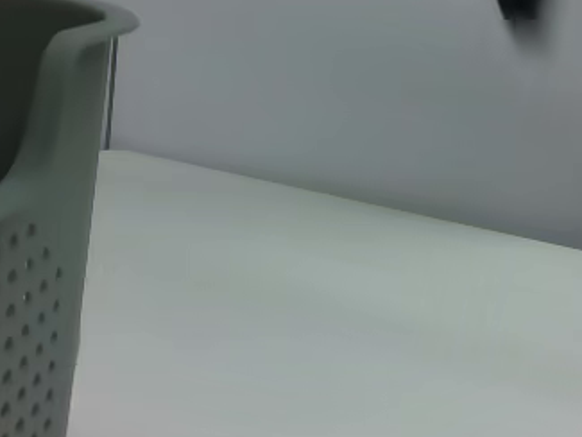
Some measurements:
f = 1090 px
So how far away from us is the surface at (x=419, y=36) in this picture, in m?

Roughly 0.84m.

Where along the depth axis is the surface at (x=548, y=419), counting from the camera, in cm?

Approximately 55cm.

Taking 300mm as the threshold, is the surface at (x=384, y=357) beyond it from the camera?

yes

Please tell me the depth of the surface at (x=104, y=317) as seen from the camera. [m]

Around 0.59m.

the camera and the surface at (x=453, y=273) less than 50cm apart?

no

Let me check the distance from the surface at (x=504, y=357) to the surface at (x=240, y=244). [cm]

20cm

